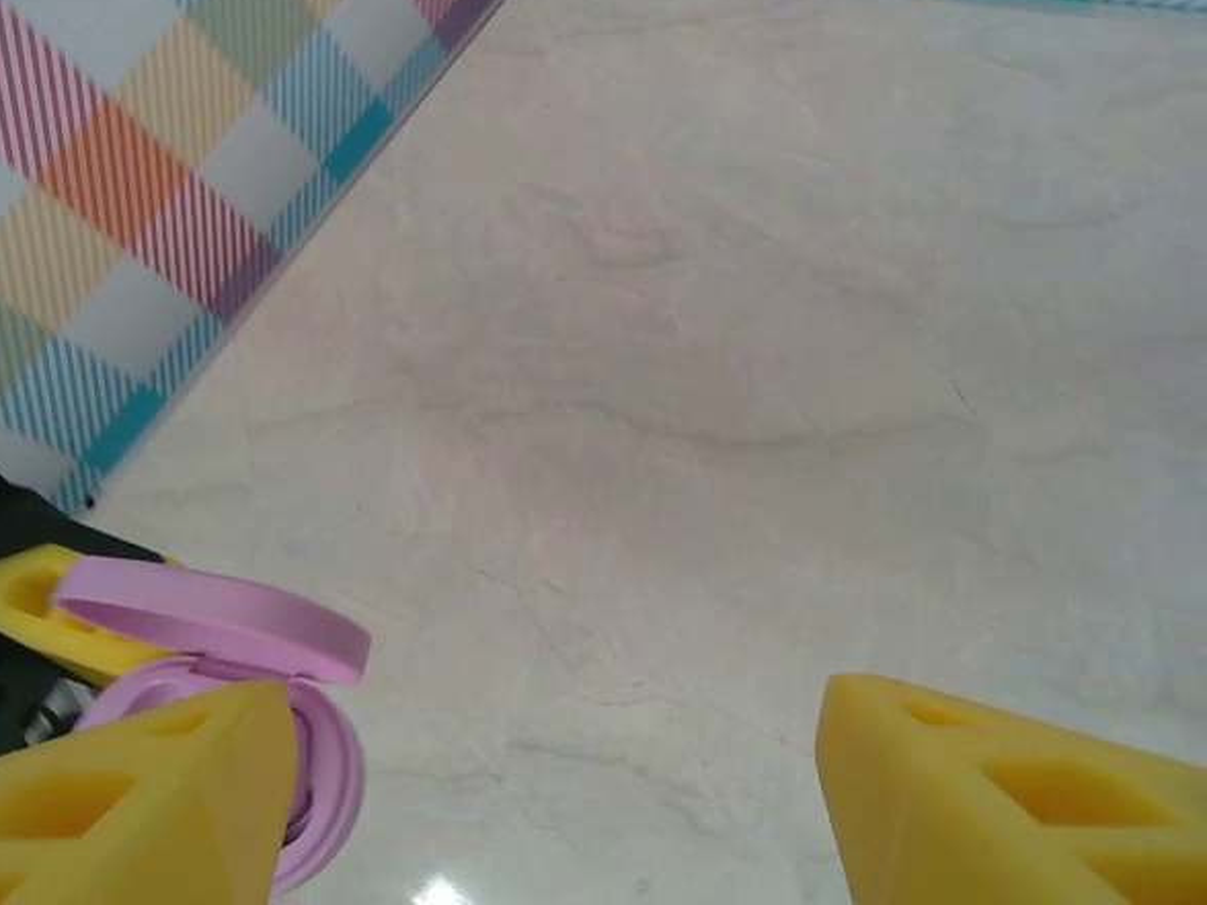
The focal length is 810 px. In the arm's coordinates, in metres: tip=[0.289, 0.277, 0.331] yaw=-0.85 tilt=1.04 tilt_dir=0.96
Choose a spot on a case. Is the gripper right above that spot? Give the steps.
Case: at (243, 620)
Spot straight below the gripper: (831, 841)
Gap right in the picture ≈ -0.062 m
Gap up in the picture ≈ 0.023 m
Picture right, in the arm's axes = (cos(yaw), sin(yaw)) = (cos(-0.85), sin(-0.85)) = (0.660, -0.751)
Picture up, in the arm's axes = (-sin(yaw), cos(yaw)) = (0.751, 0.660)
Move = gap right × picture right + gap up × picture up = -0.062 × (0.660, -0.751) + 0.023 × (0.751, 0.660) = (-0.024, 0.062) m
Target = tip + move = (0.289, 0.277) + (-0.024, 0.062) = (0.265, 0.339) m
Distance to move = √((-0.024)² + 0.062²) = 0.066 m
Lined up (within 0.02 m)? 0.066 ≥ 0.02, so no
